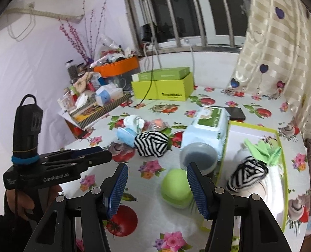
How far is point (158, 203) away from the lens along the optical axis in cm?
21.1

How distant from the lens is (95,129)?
488mm

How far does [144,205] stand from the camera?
212 mm

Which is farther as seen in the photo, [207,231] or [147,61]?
[147,61]

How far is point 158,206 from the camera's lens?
8.10 inches

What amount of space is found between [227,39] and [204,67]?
20.5 cm

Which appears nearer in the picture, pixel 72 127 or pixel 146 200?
pixel 146 200

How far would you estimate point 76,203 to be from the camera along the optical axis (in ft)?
0.205

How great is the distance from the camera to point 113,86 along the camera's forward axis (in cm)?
70.1

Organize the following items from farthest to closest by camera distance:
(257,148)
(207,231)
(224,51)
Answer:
1. (224,51)
2. (257,148)
3. (207,231)

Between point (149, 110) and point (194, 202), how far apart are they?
39.4 cm

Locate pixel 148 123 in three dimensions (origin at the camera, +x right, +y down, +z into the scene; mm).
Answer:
(-25, -9, 443)

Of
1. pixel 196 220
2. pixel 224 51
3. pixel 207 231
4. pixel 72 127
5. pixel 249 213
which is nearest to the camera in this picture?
pixel 249 213

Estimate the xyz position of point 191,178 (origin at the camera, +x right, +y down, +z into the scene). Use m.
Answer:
(0.031, 0.044, 0.101)

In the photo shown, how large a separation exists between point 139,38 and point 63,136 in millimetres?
1085

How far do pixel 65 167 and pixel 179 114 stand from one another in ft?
1.289

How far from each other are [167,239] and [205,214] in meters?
0.158

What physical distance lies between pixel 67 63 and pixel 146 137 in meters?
1.068

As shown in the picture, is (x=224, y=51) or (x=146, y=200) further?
(x=224, y=51)

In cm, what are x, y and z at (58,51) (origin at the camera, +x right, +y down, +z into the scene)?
(-86.6, -68.8, 77.9)

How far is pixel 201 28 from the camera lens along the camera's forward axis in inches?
17.91

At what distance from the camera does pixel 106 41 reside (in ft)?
2.125

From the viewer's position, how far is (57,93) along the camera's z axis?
0.897 metres
